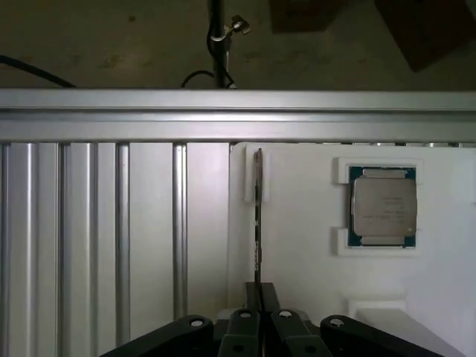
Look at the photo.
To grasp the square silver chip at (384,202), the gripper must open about 0.042 metres.
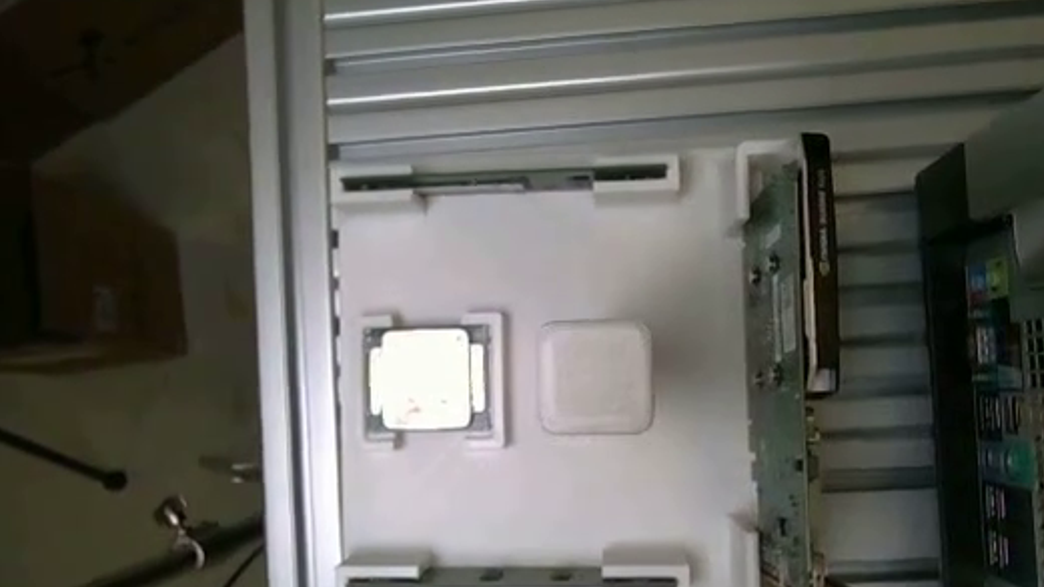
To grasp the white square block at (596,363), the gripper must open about 0.028 metres.
